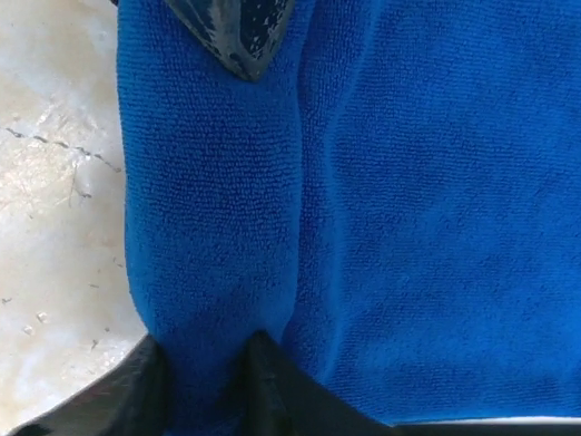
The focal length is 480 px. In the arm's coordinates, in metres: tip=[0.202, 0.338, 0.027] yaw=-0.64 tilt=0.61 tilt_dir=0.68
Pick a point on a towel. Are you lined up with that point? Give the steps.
Towel: at (412, 205)
Spot straight below the gripper: (211, 337)
Gap right in the image ~ 0.063 m
Gap up in the image ~ 0.039 m
Image right, in the arm's axes = (cos(yaw), sin(yaw)) = (cos(-0.64), sin(-0.64)) = (0.802, -0.597)
Image up, in the arm's axes = (-sin(yaw), cos(yaw)) = (0.597, 0.802)
Move = gap right * image right + gap up * image up = 0.063 * (0.802, -0.597) + 0.039 * (0.597, 0.802) = (0.074, -0.006) m
Goal = tip + move = (0.202, 0.338) + (0.074, -0.006) = (0.276, 0.332) m
Distance to move = sqrt(0.074**2 + (-0.006)**2) = 0.074 m
Lined up (within 0.02 m)? 0.074 >= 0.02, so no
